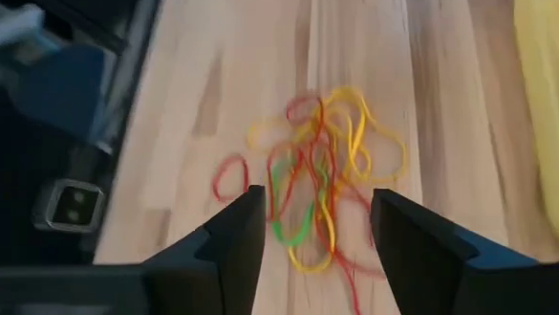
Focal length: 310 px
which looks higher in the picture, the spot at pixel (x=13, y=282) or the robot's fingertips The robot's fingertips.
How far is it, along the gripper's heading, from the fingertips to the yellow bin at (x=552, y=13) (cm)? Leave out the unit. 12.8
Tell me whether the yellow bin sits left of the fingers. No.
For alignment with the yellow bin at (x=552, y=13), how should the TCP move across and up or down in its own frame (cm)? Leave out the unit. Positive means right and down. 16.4, -6.5
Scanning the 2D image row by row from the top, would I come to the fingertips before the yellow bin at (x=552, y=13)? No.
